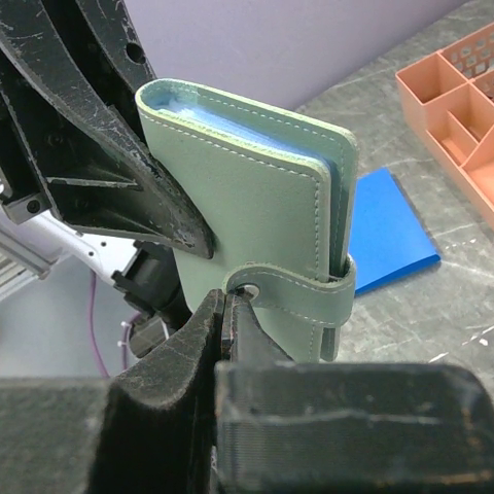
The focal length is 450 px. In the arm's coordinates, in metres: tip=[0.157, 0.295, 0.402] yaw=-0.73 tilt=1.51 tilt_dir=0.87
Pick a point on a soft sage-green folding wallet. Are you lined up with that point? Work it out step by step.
Soft sage-green folding wallet: at (270, 195)
Where the gripper would land if lowered vertically: (396, 481)
Error right in the image ~ 0.026 m, after correcting for the viewing angle (in raw pixels, the point is left of the landing spot)
Error up in the image ~ 0.013 m
Image right, in the arm's axes = (cos(yaw), sin(yaw)) = (cos(-0.73), sin(-0.73)) = (0.745, -0.667)
Image up, in the arm's axes = (-sin(yaw), cos(yaw)) = (0.667, 0.745)
Move = error right * image right + error up * image up = 0.026 * (0.745, -0.667) + 0.013 * (0.667, 0.745) = (0.028, -0.008) m
Target = tip + move = (0.157, 0.295) + (0.028, -0.008) = (0.185, 0.287) m
Distance to move = sqrt(0.028**2 + (-0.008)**2) = 0.029 m
Lined up (within 0.02 m)? 0.029 >= 0.02, so no
